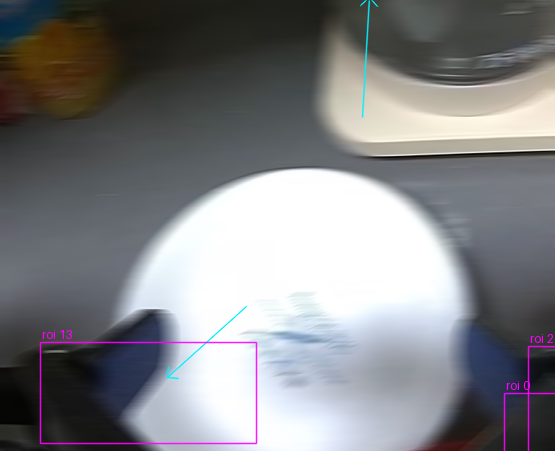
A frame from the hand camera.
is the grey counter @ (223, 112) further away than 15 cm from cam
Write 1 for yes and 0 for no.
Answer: 1
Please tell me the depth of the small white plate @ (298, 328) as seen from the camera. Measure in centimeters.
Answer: 27.4 cm
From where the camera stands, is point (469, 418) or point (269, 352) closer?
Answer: point (469, 418)
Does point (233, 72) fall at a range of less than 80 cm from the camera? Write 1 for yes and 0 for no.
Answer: 1
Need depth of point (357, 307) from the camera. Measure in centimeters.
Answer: 26.8 cm
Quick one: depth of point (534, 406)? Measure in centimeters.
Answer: 7.2 cm
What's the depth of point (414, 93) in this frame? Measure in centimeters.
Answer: 27.5 cm
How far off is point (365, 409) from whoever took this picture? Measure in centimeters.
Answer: 24.3 cm
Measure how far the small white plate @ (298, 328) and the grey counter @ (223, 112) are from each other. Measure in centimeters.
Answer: 15.9 cm
